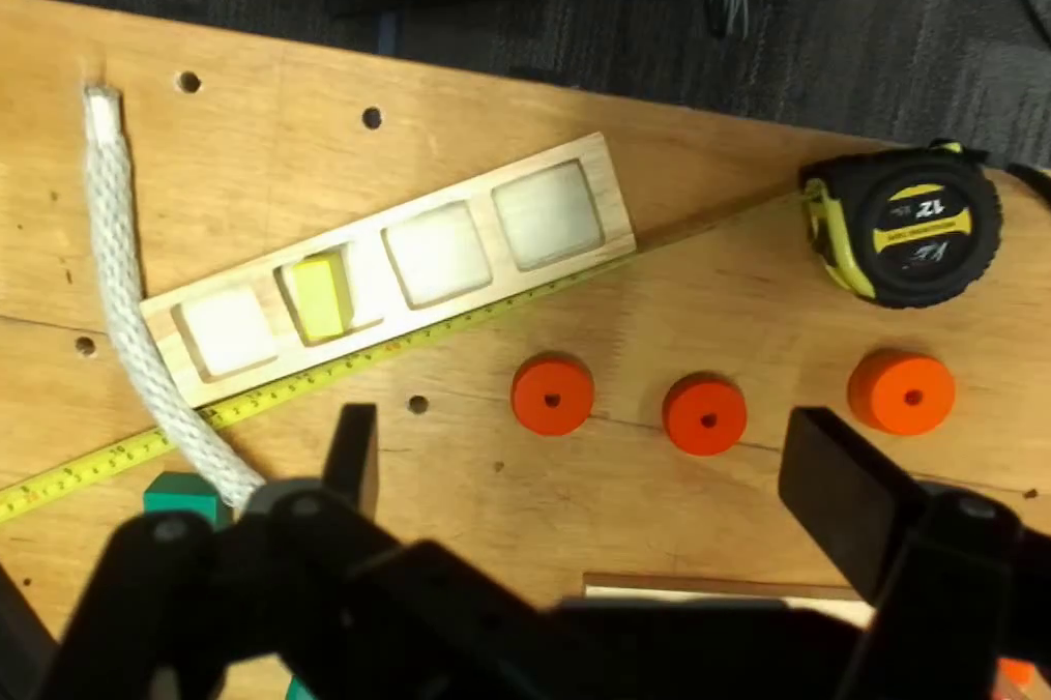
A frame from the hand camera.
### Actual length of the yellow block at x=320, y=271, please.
3.6cm

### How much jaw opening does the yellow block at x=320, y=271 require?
2.2cm

